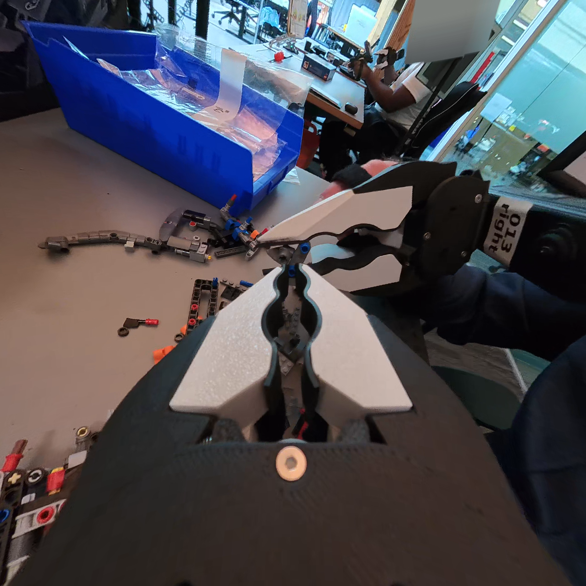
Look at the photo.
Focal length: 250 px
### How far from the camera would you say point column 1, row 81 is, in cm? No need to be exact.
Estimated at 29 cm.

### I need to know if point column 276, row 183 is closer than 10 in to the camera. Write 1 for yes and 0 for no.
0

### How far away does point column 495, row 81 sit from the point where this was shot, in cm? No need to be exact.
It's roughly 292 cm from the lens.

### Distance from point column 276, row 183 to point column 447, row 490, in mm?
Roughly 420 mm in a straight line.

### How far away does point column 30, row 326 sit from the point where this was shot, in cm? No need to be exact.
Estimated at 19 cm.

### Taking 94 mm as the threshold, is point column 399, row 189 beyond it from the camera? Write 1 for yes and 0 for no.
1

